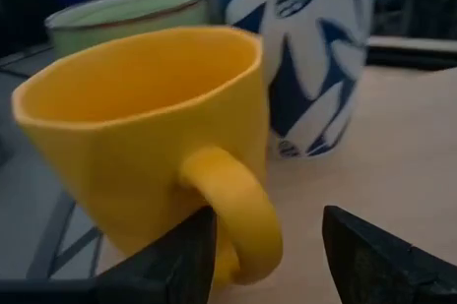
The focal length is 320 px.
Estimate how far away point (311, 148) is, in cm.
20.5
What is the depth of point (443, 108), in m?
0.245
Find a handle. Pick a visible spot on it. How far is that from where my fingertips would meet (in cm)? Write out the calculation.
Where the fingertips would meet: pixel (275, 223), depth ≈ 11.0 cm
Handle: pixel (215, 173), depth ≈ 8.4 cm
Forward = object depth - fingertip depth = 8.4 - 11.0 = -2.6 cm
Right of the fingertips ≈ -1.8 cm
Down from the fingertips ≈ -1.7 cm
Distance = √(forward² + right² + down²) = √((-2.6)² + (-1.8)² + (-1.7)²) = 3.6 cm
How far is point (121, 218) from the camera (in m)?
0.101
